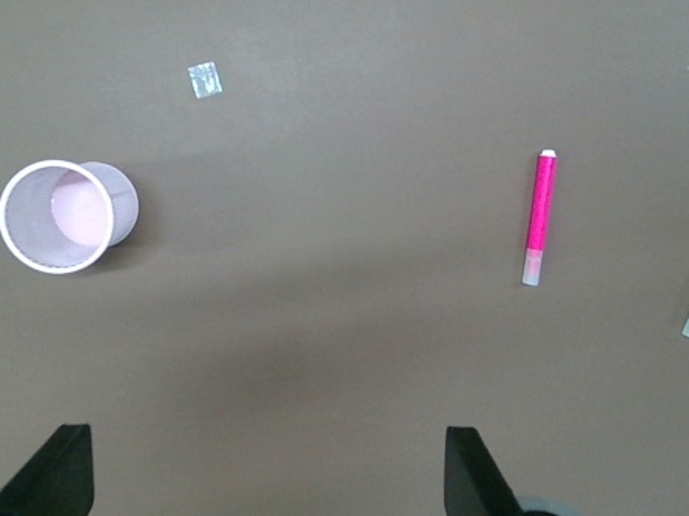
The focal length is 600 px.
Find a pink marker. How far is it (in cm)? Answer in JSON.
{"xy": [538, 219], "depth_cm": 57.4}
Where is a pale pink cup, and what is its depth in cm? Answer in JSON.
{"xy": [65, 216], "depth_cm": 55.1}
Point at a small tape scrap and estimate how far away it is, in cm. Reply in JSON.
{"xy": [205, 82], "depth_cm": 55.2}
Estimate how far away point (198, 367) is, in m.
0.585
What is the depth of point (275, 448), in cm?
60.0
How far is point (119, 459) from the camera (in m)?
0.593
